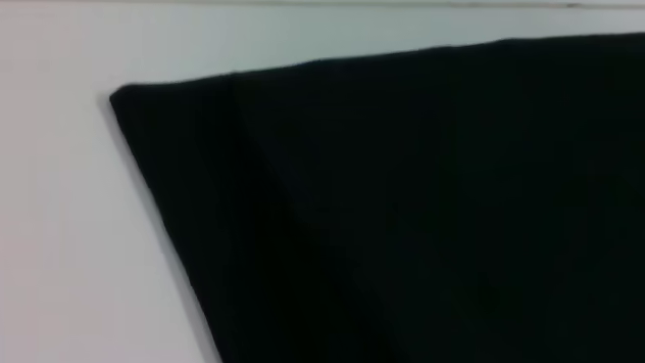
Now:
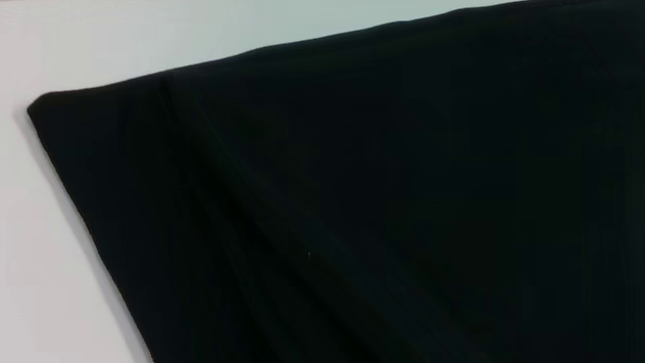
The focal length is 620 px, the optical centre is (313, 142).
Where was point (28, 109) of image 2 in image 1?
[110, 98]
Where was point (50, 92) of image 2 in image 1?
[133, 84]
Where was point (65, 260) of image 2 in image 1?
[139, 235]
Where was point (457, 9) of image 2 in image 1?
[504, 39]
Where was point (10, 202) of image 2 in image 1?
[94, 180]
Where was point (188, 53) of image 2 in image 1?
[253, 61]
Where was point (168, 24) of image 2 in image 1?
[237, 32]
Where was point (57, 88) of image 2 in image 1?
[137, 83]
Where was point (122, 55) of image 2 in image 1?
[195, 58]
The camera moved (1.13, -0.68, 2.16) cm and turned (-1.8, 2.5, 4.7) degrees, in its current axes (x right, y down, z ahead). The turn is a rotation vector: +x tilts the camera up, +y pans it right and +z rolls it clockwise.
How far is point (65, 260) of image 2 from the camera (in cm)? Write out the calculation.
In image 1: (139, 235)
Lens distortion: small
Corrected for the turn = (139, 235) rotated by (1.8, -2.5, -4.7) degrees = (118, 231)
Disparity in x = 118 - 65 = 53 px
Pixels from centre = 118 - 313 = -195 px
Depth = (focal length * move right - pixels from centre * move ahead) / disparity = (620 * 1.13 - (-195) * 2.16) / 53 = (700.6 - (-421.2)) / 53 = 1121.8 / 53 = 21.2 cm
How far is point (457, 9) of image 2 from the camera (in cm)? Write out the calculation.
In image 1: (504, 39)
Lens distortion: small
Corrected for the turn = (504, 39) rotated by (1.8, -2.5, -4.7) degrees = (466, 6)
Disparity in x = 466 - 457 = 9 px, too small to triangulate
Depth ~ 41.8 cm
